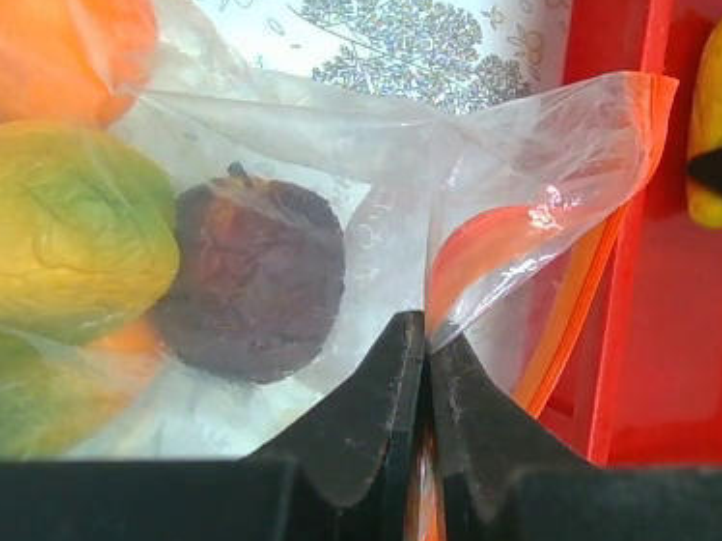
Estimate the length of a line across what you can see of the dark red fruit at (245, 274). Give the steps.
True size ~ 5.3 cm
Endpoints: (183, 260), (341, 296)
Apparent size = sqrt((341 - 183)**2 + (296 - 260)**2) = 162 px
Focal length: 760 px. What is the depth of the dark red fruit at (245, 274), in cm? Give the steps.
Depth = focal length * true size / apparent size = 760 * 5.3 / 162 = 24.9 cm
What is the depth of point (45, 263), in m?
0.193
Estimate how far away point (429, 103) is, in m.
0.353
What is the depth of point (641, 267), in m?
0.434
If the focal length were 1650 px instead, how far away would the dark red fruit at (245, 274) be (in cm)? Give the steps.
Depth = focal length * true size / apparent size = 1650 * 5.3 / 162 = 54.0 cm
